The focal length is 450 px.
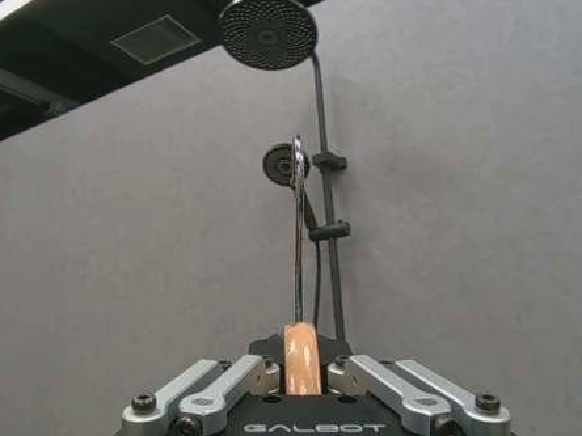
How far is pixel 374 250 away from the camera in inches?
43.68

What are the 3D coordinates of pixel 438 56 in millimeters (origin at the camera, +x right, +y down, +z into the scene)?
(357, -391, 1104)

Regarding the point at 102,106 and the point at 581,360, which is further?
the point at 102,106

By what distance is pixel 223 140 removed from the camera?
55.70 inches

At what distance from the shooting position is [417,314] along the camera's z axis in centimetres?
102.9

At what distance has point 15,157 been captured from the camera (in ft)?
6.754

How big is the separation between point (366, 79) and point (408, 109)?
152mm

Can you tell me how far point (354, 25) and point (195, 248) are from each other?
31.28 inches

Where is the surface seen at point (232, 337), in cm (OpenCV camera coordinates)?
(-16.2, 33.3, 128.7)

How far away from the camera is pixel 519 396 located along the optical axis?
89.5cm

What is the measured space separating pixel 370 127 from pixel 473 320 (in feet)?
1.711

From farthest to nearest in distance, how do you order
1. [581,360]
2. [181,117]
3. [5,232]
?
[5,232]
[181,117]
[581,360]

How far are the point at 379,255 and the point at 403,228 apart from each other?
86mm

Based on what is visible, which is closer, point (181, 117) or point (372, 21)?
point (372, 21)

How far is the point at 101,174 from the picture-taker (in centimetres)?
169.2

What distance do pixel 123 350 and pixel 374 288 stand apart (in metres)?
0.896

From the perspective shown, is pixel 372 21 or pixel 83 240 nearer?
pixel 372 21

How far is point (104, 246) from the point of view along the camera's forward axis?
1.631 meters

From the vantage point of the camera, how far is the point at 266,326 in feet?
4.041

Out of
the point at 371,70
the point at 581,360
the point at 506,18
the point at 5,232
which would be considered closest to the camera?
the point at 581,360

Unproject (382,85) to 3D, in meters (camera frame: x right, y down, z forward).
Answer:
(0.235, -0.341, 1.171)

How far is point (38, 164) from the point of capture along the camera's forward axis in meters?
1.919

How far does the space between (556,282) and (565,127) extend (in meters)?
0.313
